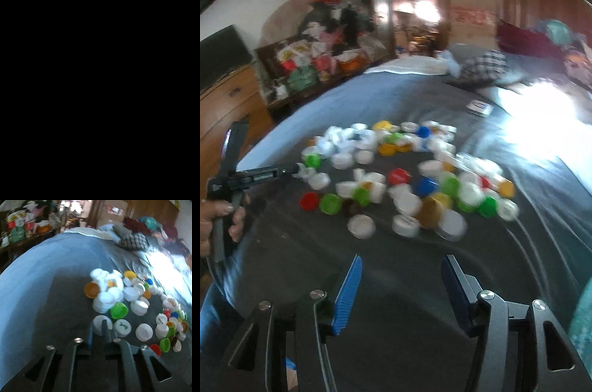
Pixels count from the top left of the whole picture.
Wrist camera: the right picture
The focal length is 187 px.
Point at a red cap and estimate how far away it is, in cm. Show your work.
Location: (399, 176)
Edges: (387, 178), (410, 175)
Span in the image = sqrt((410 - 387)**2 + (178 - 175)**2) = 23 px
Physical span ~ 3.6 cm
Distance from the camera = focal length * physical span / span in the image = 187 * 3.6 / 23 = 29.3 cm
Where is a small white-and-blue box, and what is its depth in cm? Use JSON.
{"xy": [479, 107], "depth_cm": 45.2}
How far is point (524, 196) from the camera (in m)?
0.268
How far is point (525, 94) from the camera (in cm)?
45.9
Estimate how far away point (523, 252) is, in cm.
20.9
